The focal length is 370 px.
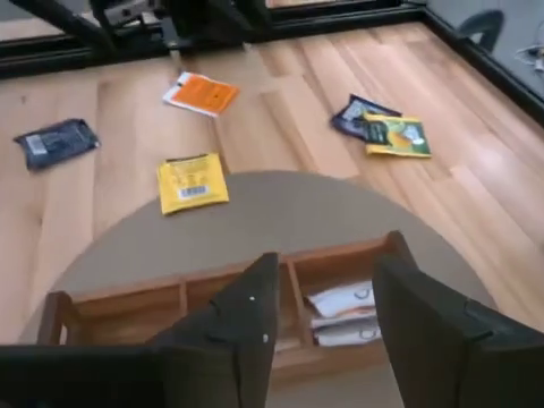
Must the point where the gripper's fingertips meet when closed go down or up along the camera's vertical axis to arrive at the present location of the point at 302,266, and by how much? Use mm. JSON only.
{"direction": "down", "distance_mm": 28}

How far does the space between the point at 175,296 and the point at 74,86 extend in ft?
1.240

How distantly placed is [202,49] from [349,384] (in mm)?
495

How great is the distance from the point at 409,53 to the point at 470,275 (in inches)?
14.92

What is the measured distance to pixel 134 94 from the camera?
0.493 meters

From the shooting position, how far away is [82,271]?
327 mm

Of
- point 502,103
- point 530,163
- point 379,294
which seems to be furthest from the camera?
point 502,103

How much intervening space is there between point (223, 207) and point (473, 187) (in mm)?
261

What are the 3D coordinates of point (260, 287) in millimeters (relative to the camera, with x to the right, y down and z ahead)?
(-2, 18, 80)

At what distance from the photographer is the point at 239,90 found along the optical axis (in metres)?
0.494

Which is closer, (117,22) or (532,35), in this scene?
(117,22)

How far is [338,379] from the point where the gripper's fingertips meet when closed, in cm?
19.0

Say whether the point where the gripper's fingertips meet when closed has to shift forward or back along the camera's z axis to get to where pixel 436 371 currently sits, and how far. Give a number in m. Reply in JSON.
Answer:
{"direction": "back", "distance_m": 0.040}

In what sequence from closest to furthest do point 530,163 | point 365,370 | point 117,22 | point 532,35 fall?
point 365,370 < point 530,163 < point 117,22 < point 532,35

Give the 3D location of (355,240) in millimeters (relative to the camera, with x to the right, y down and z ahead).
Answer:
(78, 34, 336)

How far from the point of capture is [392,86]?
0.494m

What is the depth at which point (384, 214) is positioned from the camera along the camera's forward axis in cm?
35.4

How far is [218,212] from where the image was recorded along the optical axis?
362 mm

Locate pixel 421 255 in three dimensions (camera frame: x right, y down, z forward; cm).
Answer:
(13.5, 4.7, 32.3)

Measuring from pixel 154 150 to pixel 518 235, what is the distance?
389 millimetres

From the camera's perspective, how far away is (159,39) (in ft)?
1.784

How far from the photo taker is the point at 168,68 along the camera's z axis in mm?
531

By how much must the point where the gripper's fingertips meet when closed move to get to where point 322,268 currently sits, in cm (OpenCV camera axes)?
(2.2, 3.1, 17.5)

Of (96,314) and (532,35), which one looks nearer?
(96,314)

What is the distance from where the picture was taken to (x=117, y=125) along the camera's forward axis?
45.3cm

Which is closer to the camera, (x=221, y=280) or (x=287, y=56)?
(x=221, y=280)

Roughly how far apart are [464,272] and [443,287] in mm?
269
